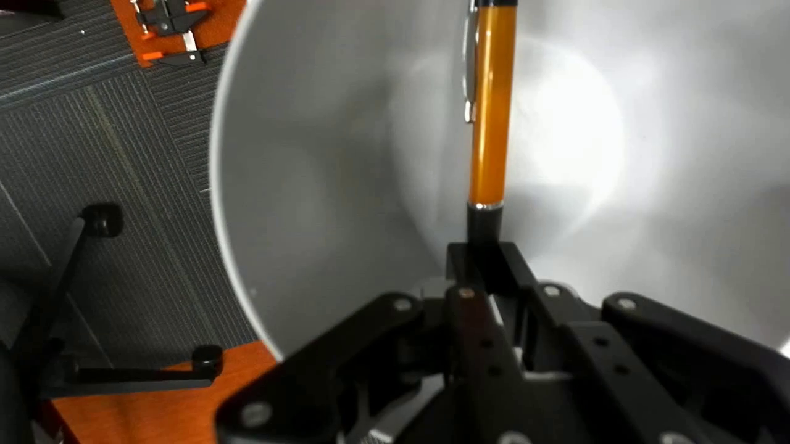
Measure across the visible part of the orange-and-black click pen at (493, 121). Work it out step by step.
Physical span: about 1.1 cm
Edges: (471, 120), (508, 122)
Apparent span = sqrt((508 - 471)^2 + (122 - 120)^2) = 37 px
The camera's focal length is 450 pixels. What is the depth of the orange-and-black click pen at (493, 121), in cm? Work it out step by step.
Depth = focal length * physical span / apparent span = 450 * 1.1 / 37 = 13.4 cm
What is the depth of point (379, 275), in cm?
17.0
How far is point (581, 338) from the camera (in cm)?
9.9
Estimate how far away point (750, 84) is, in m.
0.138
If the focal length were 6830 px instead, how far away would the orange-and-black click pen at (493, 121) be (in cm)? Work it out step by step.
Depth = focal length * physical span / apparent span = 6830 * 1.1 / 37 = 203.1 cm
